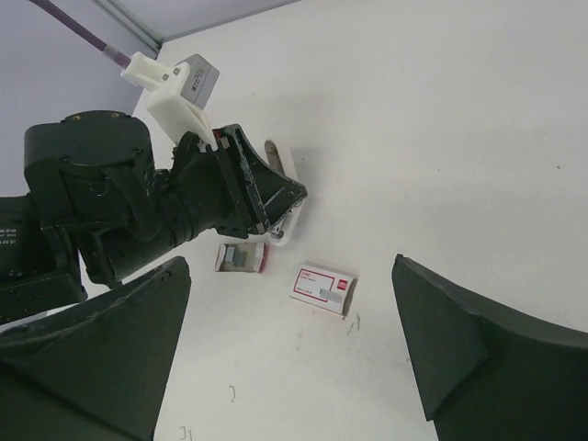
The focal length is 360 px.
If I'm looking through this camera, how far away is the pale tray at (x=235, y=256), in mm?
about 464 mm
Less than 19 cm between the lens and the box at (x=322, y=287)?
no
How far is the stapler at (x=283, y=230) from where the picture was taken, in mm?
about 386 mm
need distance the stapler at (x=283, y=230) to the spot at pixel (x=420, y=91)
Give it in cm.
about 22.2 cm
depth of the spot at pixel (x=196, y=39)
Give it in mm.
about 730 mm
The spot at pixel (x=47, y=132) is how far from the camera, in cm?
about 20.3 cm
